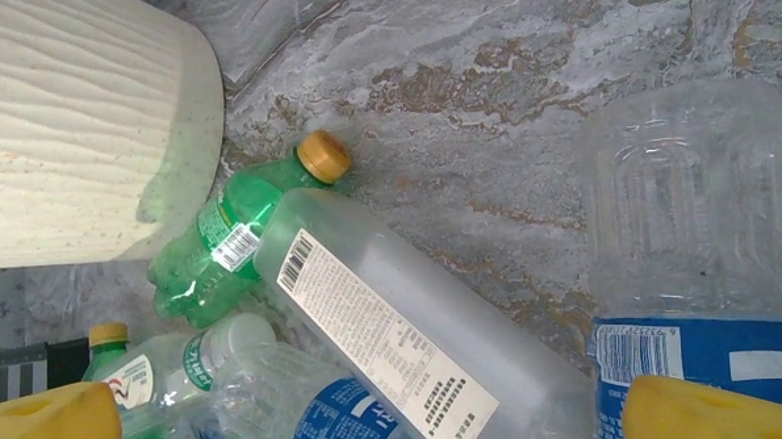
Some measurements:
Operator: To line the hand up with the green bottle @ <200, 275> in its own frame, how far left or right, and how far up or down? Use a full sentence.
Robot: To line the gripper up with the green bottle @ <200, 275> in its own frame, it should move 10.4 cm left and 10.0 cm down.
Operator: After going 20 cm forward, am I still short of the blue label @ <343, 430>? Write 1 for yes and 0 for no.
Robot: 0
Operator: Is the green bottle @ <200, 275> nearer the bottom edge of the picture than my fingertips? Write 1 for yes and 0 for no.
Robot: 0.
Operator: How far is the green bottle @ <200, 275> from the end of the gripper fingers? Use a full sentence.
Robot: The separation between the fingertips and the green bottle @ <200, 275> measures 24.9 cm.
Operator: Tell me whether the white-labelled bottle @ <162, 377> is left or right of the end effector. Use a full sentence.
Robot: The side of the gripper that the white-labelled bottle @ <162, 377> is on is the left.
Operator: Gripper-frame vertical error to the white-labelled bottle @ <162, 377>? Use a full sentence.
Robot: For the arm to point straight at the white-labelled bottle @ <162, 377>, its up/down shift in gripper coordinates is 17.1 cm down.
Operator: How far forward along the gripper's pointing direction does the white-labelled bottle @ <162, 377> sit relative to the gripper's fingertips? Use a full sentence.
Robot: Depth-wise, along the approach, the white-labelled bottle @ <162, 377> lies in front of the fingers by 18.8 cm.
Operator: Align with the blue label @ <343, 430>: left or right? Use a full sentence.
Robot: Compared with the jaws, the blue label @ <343, 430> is off to the left.
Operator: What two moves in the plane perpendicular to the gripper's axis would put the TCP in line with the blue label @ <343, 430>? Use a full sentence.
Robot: The sideways and vertical offset from the gripper's axis to the blue label @ <343, 430> is 1.1 cm left and 11.4 cm down.
